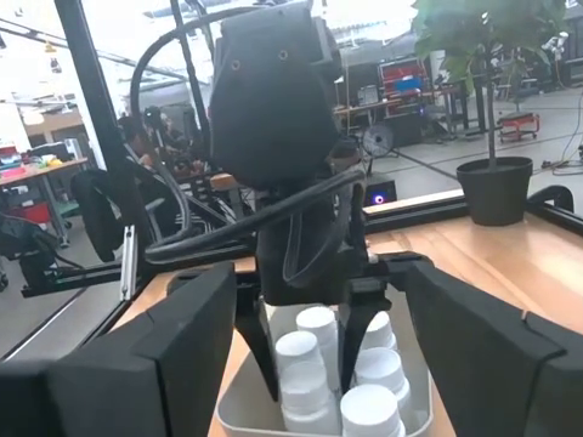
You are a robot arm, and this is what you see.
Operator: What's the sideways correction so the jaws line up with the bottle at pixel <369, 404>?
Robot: 1.6 inches right.
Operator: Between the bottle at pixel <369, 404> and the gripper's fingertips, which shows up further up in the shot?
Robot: The gripper's fingertips.
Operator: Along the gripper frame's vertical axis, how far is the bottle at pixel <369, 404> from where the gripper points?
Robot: 5.6 inches down.
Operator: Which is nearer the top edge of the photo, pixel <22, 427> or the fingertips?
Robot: The fingertips.
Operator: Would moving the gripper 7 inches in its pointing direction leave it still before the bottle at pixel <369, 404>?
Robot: no
